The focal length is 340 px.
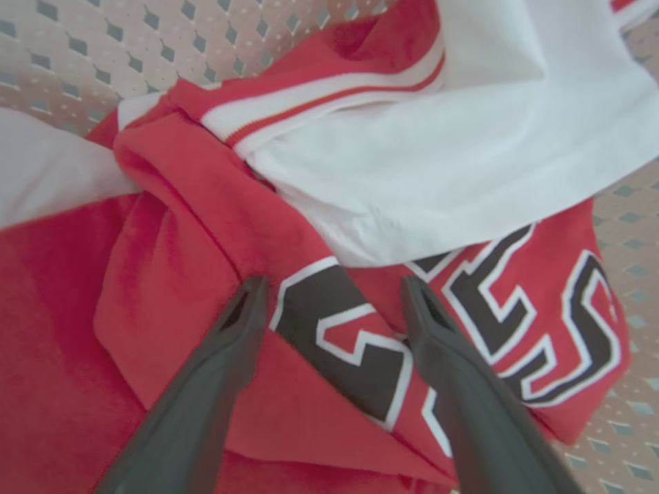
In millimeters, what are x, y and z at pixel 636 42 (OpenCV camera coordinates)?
(105, -70, 106)

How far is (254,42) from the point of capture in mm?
156

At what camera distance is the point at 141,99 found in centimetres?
15.2

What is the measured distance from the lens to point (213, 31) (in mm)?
141

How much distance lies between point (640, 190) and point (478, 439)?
12.6 centimetres

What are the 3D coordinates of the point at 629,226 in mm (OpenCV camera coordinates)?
(122, -8, 126)

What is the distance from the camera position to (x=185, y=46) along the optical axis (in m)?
0.144

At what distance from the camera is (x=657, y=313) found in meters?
0.120

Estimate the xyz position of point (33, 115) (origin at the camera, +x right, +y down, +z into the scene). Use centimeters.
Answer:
(-12.4, -5.5, 14.0)

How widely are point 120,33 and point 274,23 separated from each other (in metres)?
0.062

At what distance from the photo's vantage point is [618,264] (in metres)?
0.133

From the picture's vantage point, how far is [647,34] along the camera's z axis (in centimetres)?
10.2

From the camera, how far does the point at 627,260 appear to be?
12.9 cm

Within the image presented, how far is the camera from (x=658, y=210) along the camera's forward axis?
0.115 meters

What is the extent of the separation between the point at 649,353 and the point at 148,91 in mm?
243
